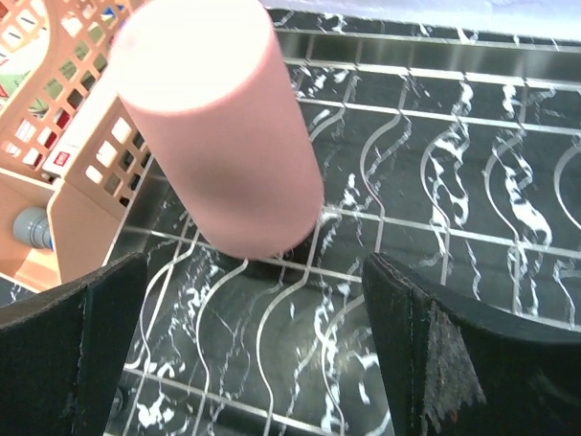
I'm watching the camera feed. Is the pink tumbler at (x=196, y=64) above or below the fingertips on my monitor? above
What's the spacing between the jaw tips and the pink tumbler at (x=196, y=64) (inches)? 2.9
